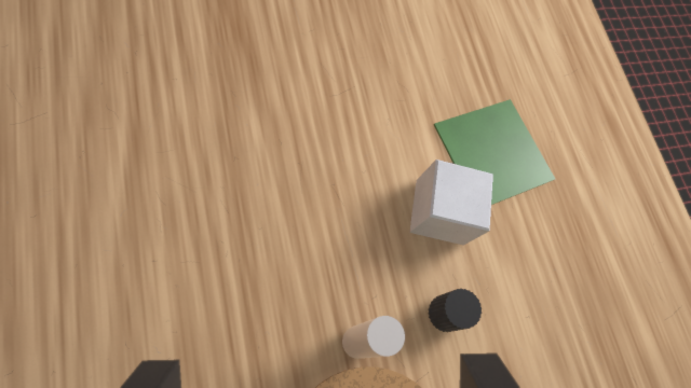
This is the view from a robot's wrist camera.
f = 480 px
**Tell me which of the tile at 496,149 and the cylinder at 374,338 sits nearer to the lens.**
the cylinder

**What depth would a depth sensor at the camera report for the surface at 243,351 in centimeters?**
27.7 cm

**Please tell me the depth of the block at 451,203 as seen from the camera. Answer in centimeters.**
29.3 cm

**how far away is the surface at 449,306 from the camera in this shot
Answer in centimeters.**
28.3 cm

